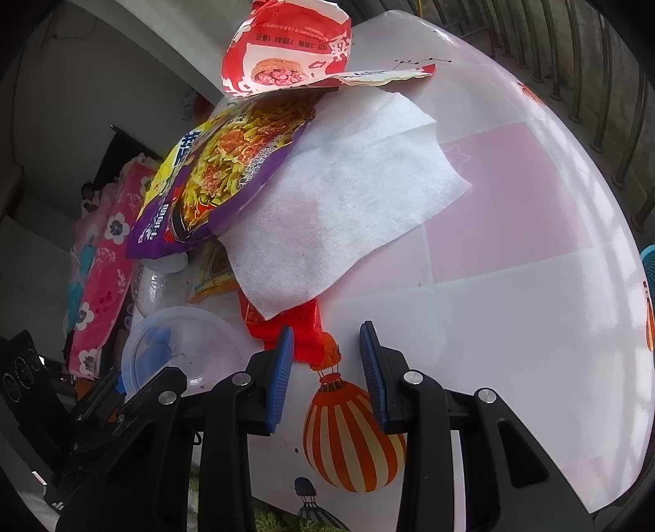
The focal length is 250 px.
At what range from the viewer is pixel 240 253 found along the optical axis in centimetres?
13.4

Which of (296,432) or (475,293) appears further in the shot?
(296,432)

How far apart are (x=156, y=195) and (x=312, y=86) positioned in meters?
0.201

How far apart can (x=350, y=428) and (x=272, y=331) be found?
7.2cm

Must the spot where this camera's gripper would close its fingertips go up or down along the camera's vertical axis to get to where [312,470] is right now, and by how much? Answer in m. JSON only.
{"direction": "down", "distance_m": 0.083}

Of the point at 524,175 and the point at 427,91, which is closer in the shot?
the point at 524,175

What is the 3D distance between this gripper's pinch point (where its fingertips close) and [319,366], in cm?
2.3

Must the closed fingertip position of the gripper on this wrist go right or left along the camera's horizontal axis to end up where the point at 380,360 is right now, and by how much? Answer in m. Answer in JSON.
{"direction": "right", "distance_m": 0.020}

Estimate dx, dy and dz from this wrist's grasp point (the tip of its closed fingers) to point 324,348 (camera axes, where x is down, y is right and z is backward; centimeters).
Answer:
(0.9, -0.1, -1.3)

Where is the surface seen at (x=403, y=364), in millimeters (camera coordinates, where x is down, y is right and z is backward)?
(35, 30, -87)

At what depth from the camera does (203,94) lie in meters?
0.831

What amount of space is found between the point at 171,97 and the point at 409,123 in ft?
6.183

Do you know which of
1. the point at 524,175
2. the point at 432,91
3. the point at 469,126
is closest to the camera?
the point at 524,175

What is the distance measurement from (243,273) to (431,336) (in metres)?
0.104

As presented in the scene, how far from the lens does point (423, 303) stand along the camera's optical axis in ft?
0.395

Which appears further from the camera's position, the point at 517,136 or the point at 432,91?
the point at 432,91

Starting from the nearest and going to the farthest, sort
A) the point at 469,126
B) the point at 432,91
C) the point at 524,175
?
1. the point at 524,175
2. the point at 469,126
3. the point at 432,91

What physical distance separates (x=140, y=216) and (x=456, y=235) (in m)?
0.287

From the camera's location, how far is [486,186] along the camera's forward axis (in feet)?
0.384

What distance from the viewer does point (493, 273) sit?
10.4 centimetres

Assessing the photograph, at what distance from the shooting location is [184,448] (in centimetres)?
4.7

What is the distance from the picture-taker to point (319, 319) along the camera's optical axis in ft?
0.484

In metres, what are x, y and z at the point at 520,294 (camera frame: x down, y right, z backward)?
(0.011, 0.093, -0.093)

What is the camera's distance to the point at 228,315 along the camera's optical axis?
0.619ft

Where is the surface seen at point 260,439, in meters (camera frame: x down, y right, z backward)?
(0.115, -0.044, -0.141)

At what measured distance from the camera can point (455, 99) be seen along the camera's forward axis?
141 mm

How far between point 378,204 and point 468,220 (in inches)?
2.00
